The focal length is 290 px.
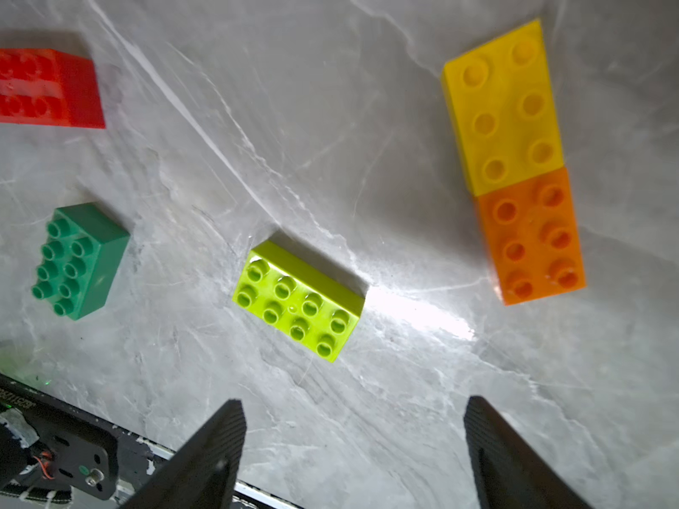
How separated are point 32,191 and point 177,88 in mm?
130

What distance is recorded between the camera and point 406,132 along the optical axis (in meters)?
0.130

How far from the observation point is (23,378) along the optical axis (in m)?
0.255

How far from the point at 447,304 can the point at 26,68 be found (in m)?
0.232

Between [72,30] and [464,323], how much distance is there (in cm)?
24.9

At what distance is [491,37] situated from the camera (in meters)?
0.113

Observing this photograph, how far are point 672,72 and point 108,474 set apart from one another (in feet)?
1.407

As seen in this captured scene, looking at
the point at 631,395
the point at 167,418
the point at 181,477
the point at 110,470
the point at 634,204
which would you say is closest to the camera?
the point at 181,477

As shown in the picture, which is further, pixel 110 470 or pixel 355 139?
pixel 110 470

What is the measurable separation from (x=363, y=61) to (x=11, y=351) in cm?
34.6

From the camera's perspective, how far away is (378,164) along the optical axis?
137mm

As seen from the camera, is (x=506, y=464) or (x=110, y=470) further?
(x=110, y=470)

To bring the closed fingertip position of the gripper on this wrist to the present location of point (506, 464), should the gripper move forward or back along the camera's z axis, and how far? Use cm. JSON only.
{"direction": "back", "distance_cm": 2.5}

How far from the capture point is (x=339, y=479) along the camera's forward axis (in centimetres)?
20.8

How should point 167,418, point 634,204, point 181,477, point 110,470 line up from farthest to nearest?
point 110,470
point 167,418
point 634,204
point 181,477

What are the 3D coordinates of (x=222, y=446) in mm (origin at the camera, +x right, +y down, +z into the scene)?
(-33, 50, 81)

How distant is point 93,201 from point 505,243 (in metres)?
0.232

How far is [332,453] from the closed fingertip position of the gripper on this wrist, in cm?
13.3

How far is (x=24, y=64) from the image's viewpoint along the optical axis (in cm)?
13.8

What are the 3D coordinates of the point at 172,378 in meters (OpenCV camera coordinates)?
(-0.122, 0.085, 0.214)

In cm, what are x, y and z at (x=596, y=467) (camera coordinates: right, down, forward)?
(14.7, 11.4, 15.9)

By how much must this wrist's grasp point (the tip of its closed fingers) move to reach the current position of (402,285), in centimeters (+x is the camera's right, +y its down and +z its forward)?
(3.1, -3.5, 5.7)

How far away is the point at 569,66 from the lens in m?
0.110

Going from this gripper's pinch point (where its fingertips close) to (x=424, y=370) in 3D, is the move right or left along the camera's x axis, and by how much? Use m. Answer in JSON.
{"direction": "right", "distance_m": 0.046}

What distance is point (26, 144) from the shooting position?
0.180 m

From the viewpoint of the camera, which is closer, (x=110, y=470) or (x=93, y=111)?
(x=93, y=111)

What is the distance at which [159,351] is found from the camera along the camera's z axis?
209 millimetres
